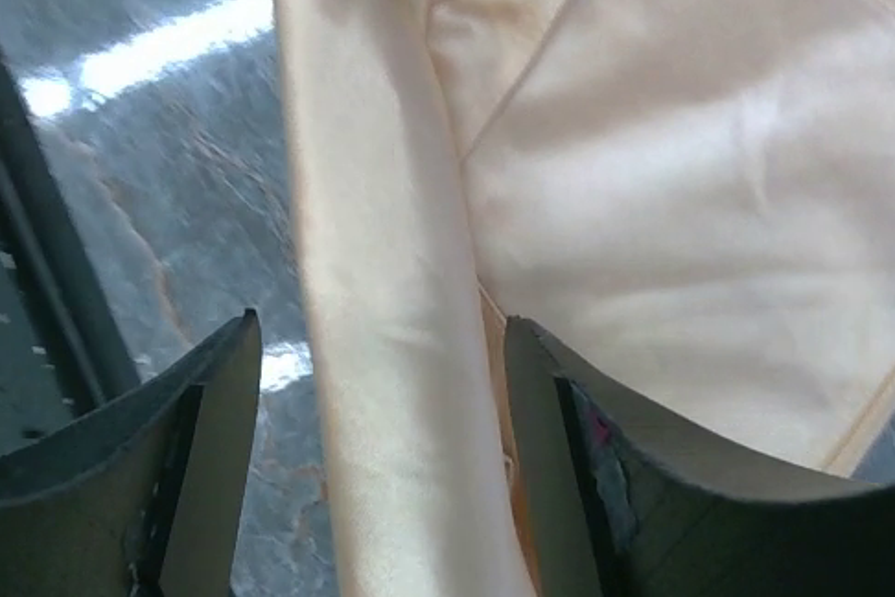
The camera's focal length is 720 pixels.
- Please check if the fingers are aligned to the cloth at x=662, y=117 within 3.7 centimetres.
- no
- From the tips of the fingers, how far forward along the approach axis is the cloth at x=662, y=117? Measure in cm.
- Estimated 8.7 centimetres.
